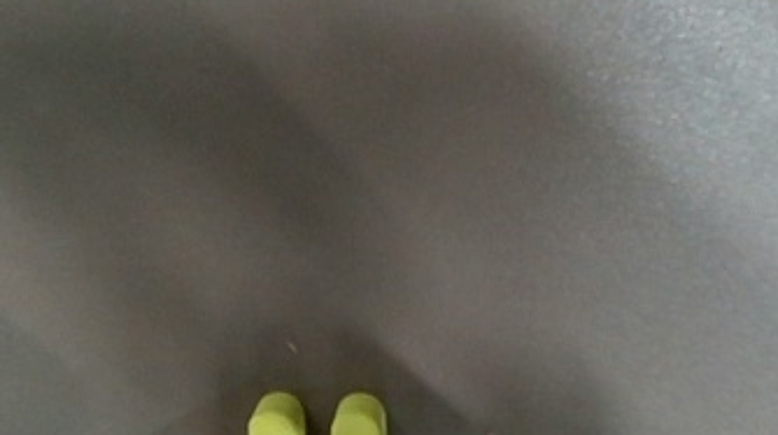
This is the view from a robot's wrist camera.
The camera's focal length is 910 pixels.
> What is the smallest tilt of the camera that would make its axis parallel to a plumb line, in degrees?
15
